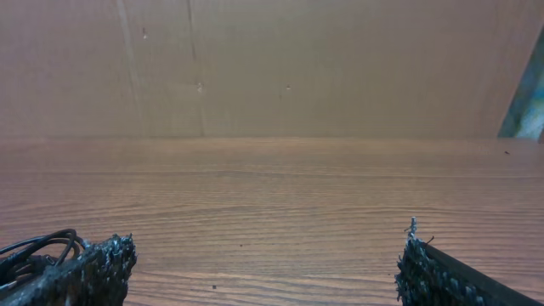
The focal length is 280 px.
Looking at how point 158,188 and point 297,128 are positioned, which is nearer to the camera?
point 158,188

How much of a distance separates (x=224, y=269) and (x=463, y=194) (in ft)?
1.235

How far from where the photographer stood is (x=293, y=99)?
59.9cm

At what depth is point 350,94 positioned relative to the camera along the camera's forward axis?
1.934ft

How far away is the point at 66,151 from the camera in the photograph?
23.04 inches

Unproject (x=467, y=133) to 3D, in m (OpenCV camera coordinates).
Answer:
(0.445, -0.040, 0.615)

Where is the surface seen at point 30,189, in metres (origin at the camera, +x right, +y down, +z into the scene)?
(-0.403, 0.063, 0.459)

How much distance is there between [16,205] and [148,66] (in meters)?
0.336

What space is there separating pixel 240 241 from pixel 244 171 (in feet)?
0.574

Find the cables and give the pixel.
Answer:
(36, 249)

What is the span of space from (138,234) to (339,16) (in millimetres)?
504

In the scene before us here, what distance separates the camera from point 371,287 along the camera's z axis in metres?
0.284

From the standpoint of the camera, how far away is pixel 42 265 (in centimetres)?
29.1

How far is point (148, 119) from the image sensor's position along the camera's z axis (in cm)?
63.6

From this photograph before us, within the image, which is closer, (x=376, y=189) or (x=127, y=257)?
(x=127, y=257)

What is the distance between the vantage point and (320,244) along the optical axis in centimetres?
33.8

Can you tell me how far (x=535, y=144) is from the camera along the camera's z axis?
1.899 feet

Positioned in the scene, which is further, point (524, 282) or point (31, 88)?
point (31, 88)
